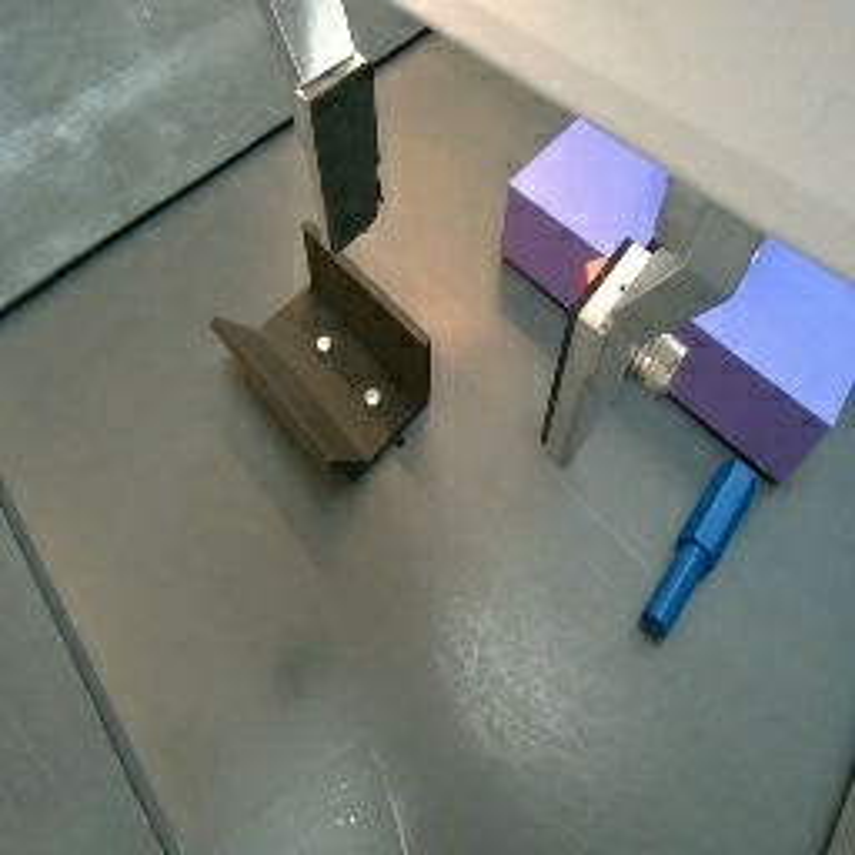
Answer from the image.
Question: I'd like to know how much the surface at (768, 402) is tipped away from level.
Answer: 89 degrees.

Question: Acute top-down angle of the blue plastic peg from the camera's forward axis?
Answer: 44 degrees.

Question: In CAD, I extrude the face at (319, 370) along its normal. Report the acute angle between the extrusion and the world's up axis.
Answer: 1 degree.

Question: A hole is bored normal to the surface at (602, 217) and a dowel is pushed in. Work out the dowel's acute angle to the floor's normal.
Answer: 0 degrees.

